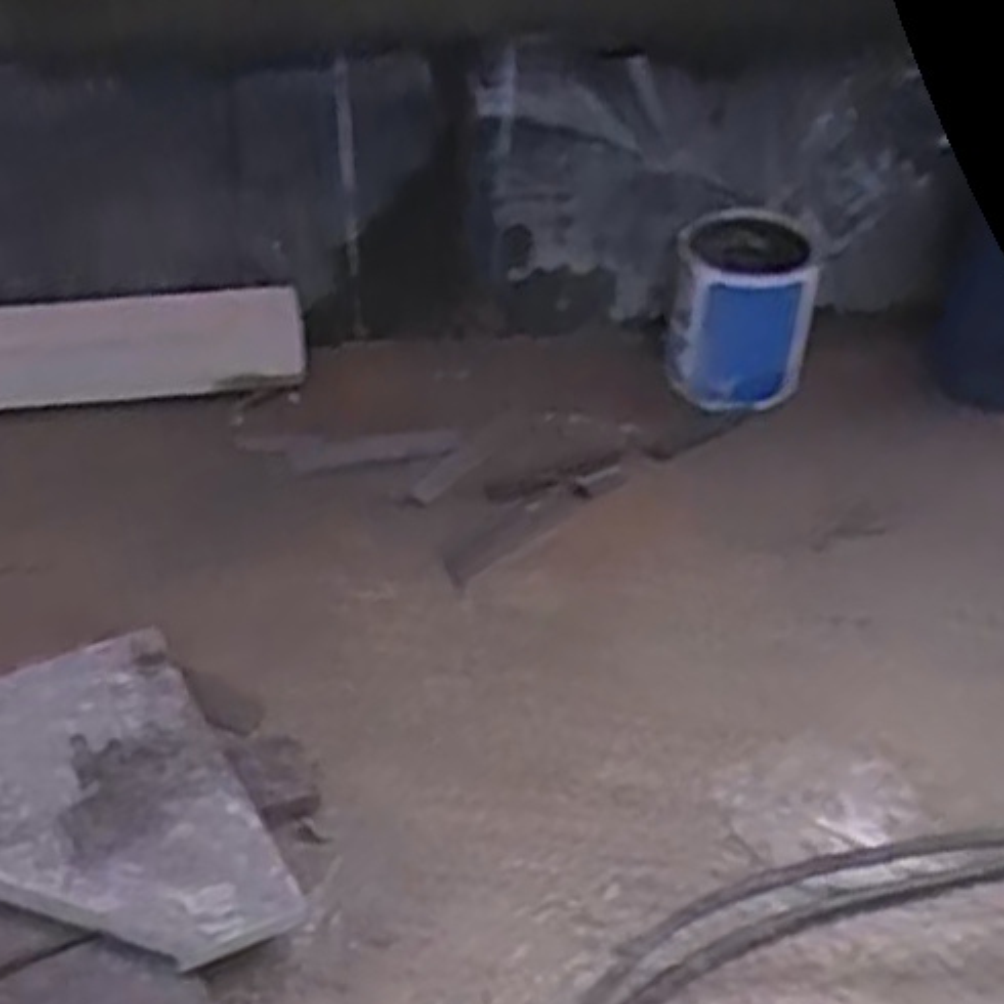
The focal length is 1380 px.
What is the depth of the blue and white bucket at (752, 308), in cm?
107.7
